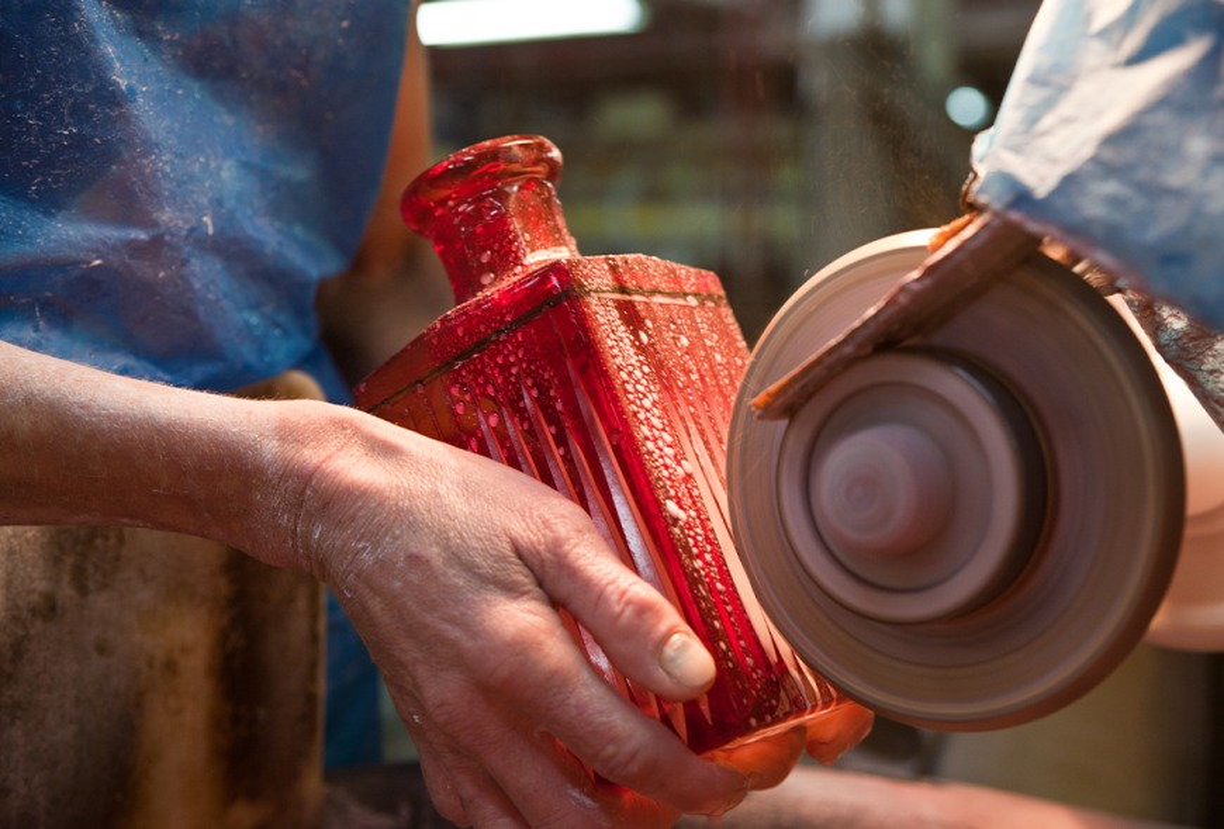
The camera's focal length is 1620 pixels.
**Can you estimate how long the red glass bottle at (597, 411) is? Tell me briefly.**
around 205 mm

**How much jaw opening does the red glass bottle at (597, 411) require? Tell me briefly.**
About 84 mm.

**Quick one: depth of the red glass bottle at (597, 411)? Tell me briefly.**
About 497 mm.

